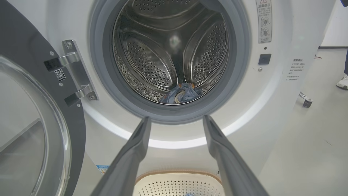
Question: Point [285, 42]: less than 40 cm from camera?
A. Yes
B. No
Answer: A. Yes

Question: which one closer to camera, point [247, 145] or the steel drum near [174, 46]?
A. point [247, 145]
B. the steel drum near [174, 46]
Answer: A. point [247, 145]

Question: How much distance separates the camera from point [141, 179]?
A. 19.8 cm
B. 42.9 cm
C. 9.1 cm
Answer: B. 42.9 cm

Question: Work out which of point [250, 111] and point [162, 142] is closer to the camera.
A. point [162, 142]
B. point [250, 111]
Answer: B. point [250, 111]

Question: From the camera's point of view, is point [263, 57] or point [119, 143] farther away?
A. point [263, 57]
B. point [119, 143]
Answer: B. point [119, 143]

